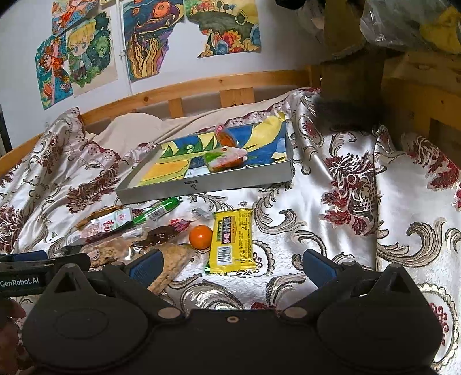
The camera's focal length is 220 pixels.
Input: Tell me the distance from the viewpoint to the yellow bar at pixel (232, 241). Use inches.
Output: 10.4 inches or so.
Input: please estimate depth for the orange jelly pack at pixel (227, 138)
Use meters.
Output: Looks like 0.436 meters.
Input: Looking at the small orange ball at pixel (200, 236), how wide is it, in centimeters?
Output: Approximately 3.2 centimeters.
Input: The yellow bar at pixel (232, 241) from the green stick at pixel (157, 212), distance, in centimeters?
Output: Just about 14.0 centimeters.
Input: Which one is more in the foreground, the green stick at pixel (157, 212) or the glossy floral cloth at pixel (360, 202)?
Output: That's the glossy floral cloth.
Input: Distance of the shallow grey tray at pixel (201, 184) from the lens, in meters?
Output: Maybe 0.361 meters.
